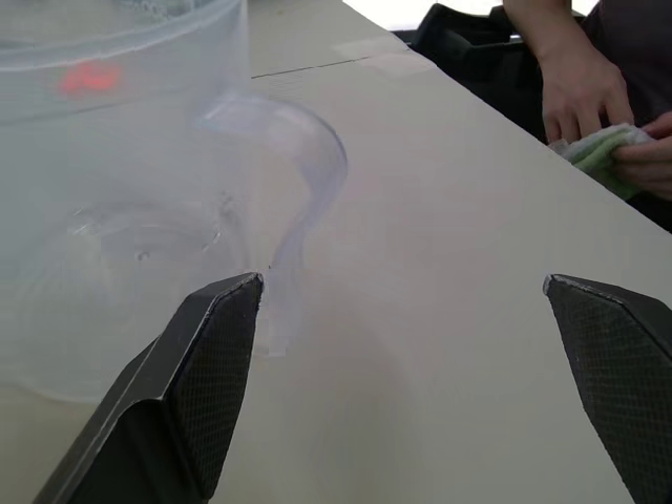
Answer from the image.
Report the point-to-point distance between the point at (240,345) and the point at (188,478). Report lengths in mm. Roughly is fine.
26

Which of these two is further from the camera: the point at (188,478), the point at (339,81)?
point at (339,81)

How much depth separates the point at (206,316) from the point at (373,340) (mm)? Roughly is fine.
80

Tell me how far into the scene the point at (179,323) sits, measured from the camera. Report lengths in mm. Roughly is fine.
68

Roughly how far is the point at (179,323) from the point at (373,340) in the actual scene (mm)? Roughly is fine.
93

